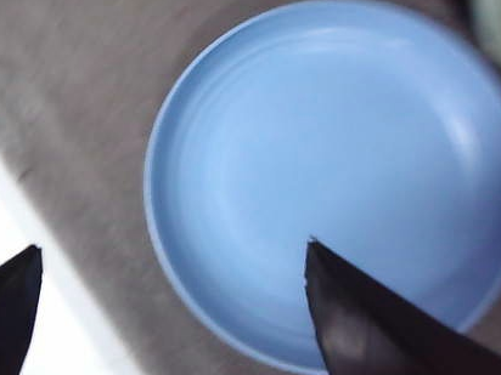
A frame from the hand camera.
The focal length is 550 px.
Estimate the distance between the camera and the blue plate located at column 338, row 182. Answer in mm. No need to be exact. Answer in a sentence.
=> Looking through the camera, the blue plate located at column 338, row 182 is about 314 mm away.
Relative to my gripper, is the blue plate located at column 338, row 182 on the left or the right? Answer in a sentence.
=> To line up with the blue plate located at column 338, row 182, the gripper must shift right.
